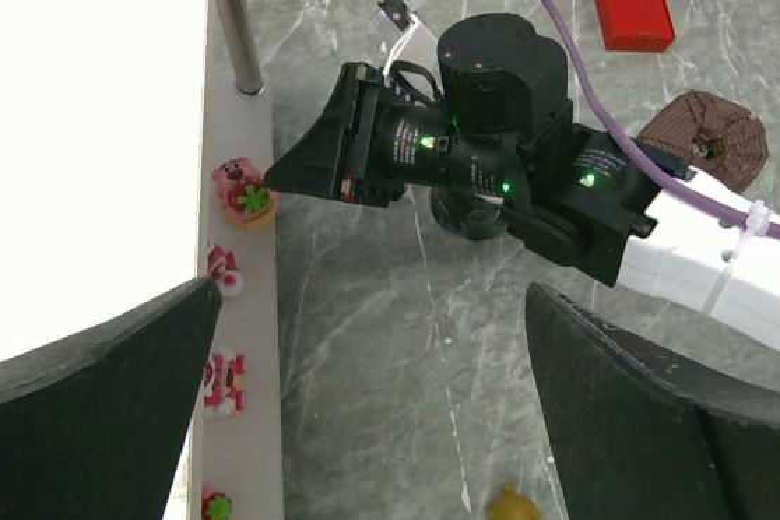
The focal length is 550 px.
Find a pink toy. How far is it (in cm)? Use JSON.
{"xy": [222, 371], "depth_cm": 40.2}
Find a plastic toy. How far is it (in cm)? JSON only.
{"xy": [515, 517], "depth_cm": 44.0}
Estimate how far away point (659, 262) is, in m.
0.29
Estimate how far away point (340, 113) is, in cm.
38.6
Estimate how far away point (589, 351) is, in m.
0.10
